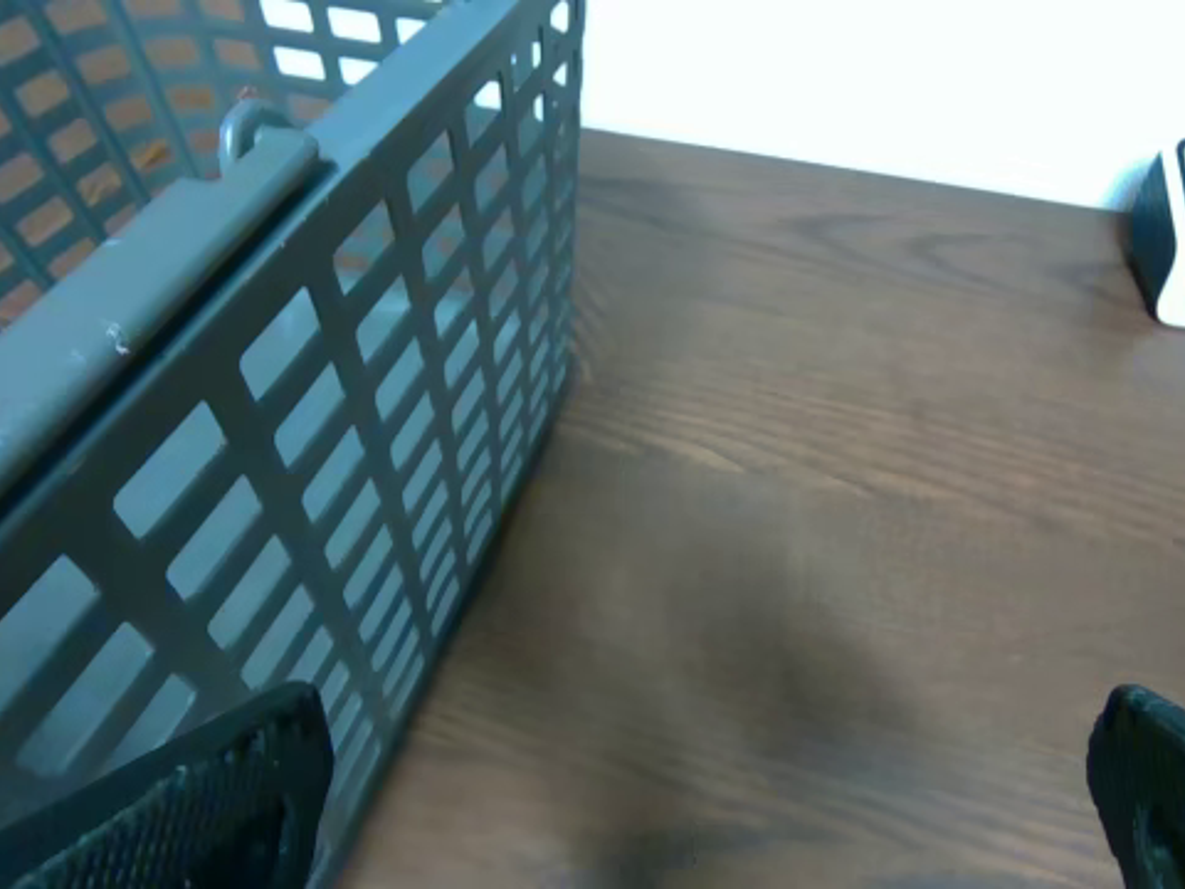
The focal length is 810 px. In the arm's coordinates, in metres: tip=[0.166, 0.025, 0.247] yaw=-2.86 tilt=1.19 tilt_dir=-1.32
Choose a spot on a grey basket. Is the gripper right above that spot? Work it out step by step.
Grey basket: at (218, 458)
Going straight down, the gripper lands: below the image
Gap right in the image ~ -0.092 m
Gap up in the image ~ 0.063 m
Image right, in the arm's axes = (cos(yaw), sin(yaw)) = (cos(-2.86), sin(-2.86)) = (-0.961, -0.278)
Image up, in the arm's axes = (-sin(yaw), cos(yaw)) = (0.278, -0.961)
Move = gap right * image right + gap up * image up = -0.092 * (-0.961, -0.278) + 0.063 * (0.278, -0.961) = (0.106, -0.035) m
Goal = tip + move = (0.166, 0.025) + (0.106, -0.035) = (0.272, -0.010) m
Length of the move = sqrt(0.106**2 + (-0.035)**2) = 0.112 m
Lined up (within 0.02 m)? 0.112 >= 0.02, so no
